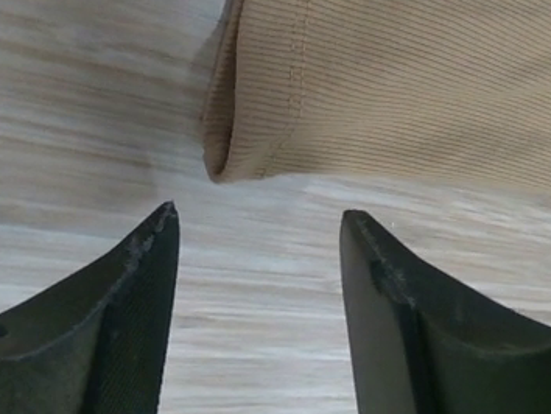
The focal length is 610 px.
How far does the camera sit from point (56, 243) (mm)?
154 millimetres
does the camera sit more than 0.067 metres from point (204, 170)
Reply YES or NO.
YES
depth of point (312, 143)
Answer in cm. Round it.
17 centimetres
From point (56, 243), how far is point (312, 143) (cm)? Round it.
7 centimetres
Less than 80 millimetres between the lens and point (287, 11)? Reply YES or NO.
NO
